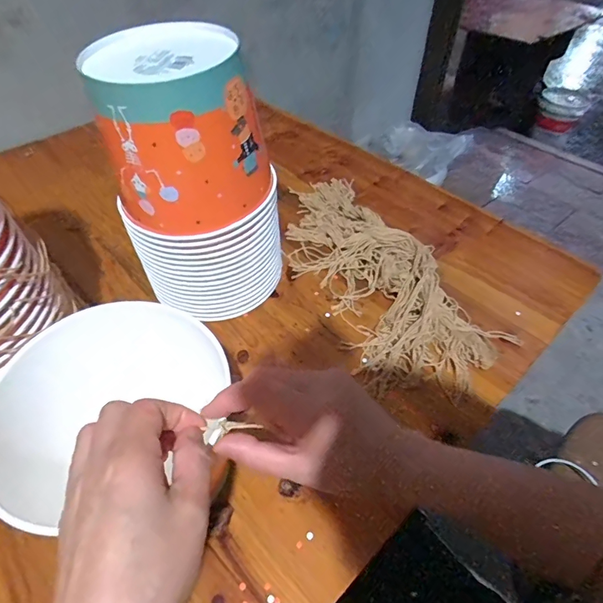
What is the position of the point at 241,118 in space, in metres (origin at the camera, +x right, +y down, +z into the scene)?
(-0.051, -0.157, 0.347)

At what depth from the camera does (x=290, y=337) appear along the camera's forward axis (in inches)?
18.49

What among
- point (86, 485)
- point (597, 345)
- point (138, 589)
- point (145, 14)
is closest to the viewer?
point (138, 589)

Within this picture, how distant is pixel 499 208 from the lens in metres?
1.937

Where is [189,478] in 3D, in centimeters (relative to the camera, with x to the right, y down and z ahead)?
(-5.8, 9.3, 21.2)

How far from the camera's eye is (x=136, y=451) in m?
0.200

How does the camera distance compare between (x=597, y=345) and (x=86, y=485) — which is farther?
(x=597, y=345)

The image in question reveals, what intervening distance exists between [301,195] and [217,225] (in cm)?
26.9

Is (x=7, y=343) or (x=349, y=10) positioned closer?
(x=7, y=343)

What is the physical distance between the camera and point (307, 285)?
1.696 feet

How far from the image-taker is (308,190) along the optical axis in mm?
646

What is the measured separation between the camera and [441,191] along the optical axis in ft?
2.055

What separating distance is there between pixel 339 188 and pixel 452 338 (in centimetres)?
30.8

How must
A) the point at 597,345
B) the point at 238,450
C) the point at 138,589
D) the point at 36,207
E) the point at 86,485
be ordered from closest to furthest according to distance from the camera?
the point at 138,589, the point at 86,485, the point at 238,450, the point at 36,207, the point at 597,345

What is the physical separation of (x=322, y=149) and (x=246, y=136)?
0.392m

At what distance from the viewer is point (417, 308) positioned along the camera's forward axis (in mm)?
465

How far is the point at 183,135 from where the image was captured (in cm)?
32.1

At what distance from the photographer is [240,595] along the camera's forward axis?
1.033 ft

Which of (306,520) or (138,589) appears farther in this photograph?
(306,520)

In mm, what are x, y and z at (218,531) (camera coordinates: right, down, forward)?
(-71, 196, 345)

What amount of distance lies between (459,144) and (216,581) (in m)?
1.224

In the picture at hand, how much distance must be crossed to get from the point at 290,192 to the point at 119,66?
1.104 feet

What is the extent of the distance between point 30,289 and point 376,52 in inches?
49.15
